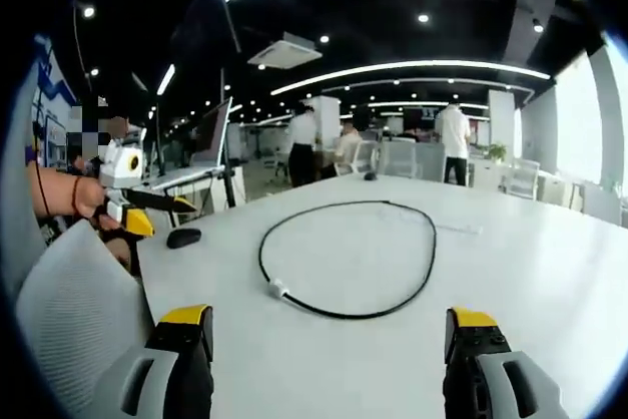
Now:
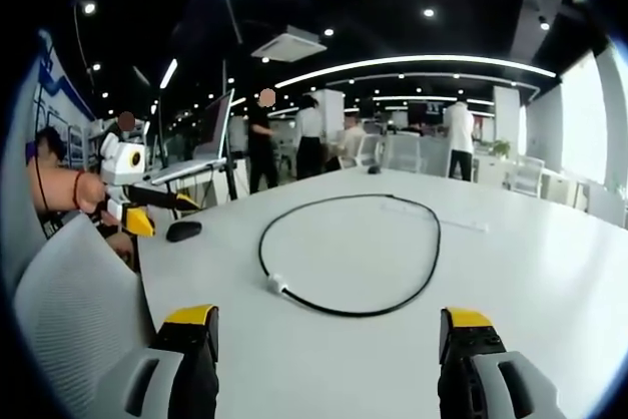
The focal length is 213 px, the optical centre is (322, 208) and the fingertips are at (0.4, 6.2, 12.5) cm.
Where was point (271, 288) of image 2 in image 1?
[272, 293]
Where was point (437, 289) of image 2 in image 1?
[433, 291]
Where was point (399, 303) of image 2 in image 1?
[397, 305]
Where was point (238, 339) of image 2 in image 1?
[241, 341]
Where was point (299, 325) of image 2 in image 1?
[299, 327]
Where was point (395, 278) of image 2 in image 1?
[391, 281]
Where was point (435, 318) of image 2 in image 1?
[432, 318]
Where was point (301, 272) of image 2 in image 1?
[301, 276]
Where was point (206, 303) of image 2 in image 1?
[201, 303]
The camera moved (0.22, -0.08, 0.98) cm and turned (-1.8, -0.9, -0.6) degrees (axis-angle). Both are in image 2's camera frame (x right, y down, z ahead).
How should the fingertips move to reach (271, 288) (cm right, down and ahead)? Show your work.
Match in image 1: (272, 293)
Lens distortion: small
Without the rotation = (272, 293) rotated by (1.8, 0.9, 0.6) degrees = (275, 285)
Parallax in x = 275 - 271 = 4 px, too small to triangulate
Depth by eye ~ 28.5 cm
Right of the camera ~ -7.3 cm
Down from the camera ~ 11.5 cm
From the fingertips = (right, down, depth) - fingertips = (-7.3, 11.5, 28.5) - (0.4, 6.2, 12.5) = (-7.7, 5.3, 16.0) cm
Is that point where the fingertips would close? no
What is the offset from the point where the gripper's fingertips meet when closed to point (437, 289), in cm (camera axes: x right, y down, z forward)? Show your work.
Match in image 1: (433, 291)
Lens distortion: too large to triangulate
Depth by eye ~ 25.9 cm
Right of the camera ~ 16.6 cm
Down from the camera ~ 11.6 cm
From the fingertips = (right, down, depth) - fingertips = (16.6, 11.6, 25.9) - (0.4, 6.2, 12.5) = (16.2, 5.4, 13.4) cm
Is that point where the fingertips would close? no
